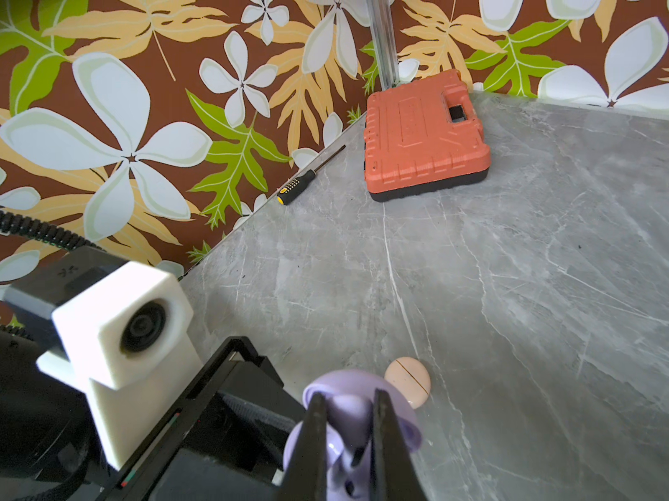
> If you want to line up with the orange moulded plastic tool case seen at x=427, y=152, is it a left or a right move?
Right!
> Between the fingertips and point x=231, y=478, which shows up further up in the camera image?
The fingertips are further up in the camera image.
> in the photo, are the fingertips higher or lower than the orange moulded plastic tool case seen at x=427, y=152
The fingertips are lower in the photo.
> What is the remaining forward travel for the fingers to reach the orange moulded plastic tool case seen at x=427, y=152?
15.7 inches from the fingertips.
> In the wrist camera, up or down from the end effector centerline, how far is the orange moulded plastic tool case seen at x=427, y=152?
Nudge it 0.7 inches up.
